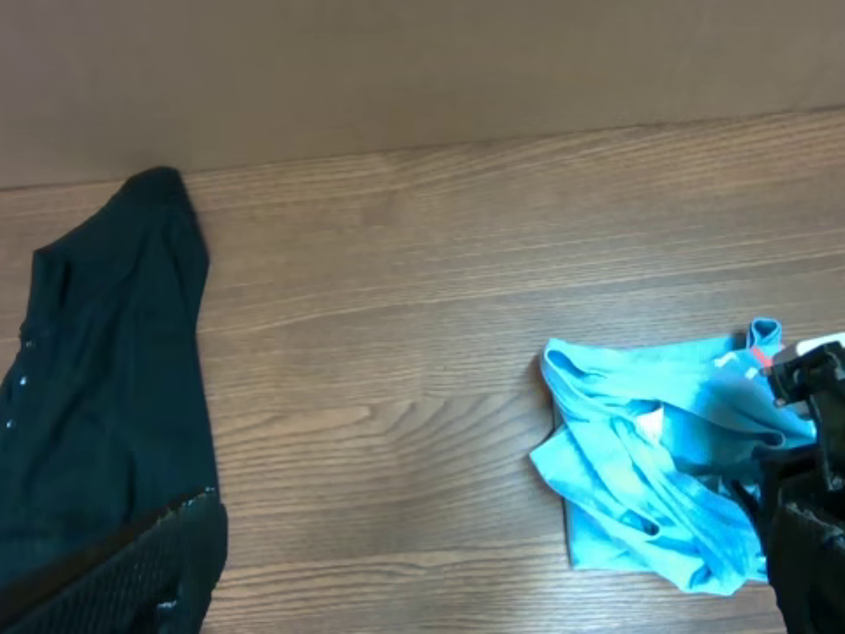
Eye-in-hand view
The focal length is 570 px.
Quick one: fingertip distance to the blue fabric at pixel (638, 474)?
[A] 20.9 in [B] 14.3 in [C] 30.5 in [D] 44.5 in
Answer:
B
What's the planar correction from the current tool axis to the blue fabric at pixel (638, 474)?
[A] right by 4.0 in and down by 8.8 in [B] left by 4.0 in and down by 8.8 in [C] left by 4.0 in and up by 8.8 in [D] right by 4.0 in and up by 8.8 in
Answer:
A
